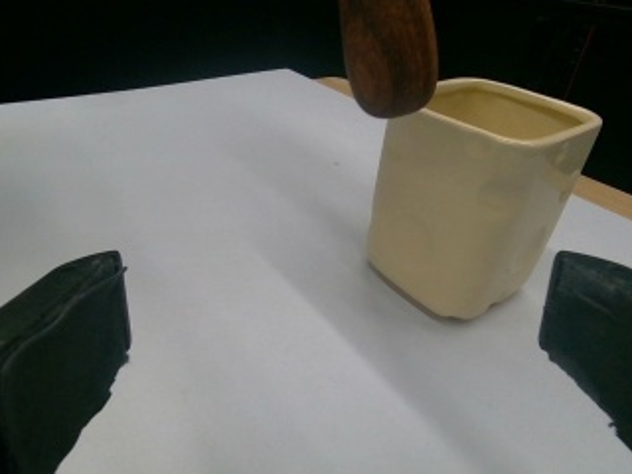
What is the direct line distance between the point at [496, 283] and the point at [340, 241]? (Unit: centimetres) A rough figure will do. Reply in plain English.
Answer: approx 11 cm
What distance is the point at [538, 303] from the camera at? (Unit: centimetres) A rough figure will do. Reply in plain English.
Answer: I'd estimate 26 cm.
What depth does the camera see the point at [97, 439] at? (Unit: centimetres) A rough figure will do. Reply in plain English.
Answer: Estimated at 17 cm.
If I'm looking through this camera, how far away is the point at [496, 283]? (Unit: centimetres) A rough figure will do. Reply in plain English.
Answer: About 23 cm from the camera.
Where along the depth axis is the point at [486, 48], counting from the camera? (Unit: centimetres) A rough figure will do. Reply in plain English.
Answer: It's roughly 158 cm from the lens.
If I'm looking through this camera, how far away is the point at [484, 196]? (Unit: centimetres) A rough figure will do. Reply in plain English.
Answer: The point at [484, 196] sits about 19 cm away.
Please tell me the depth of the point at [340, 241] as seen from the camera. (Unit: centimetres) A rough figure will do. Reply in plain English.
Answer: About 30 cm from the camera.
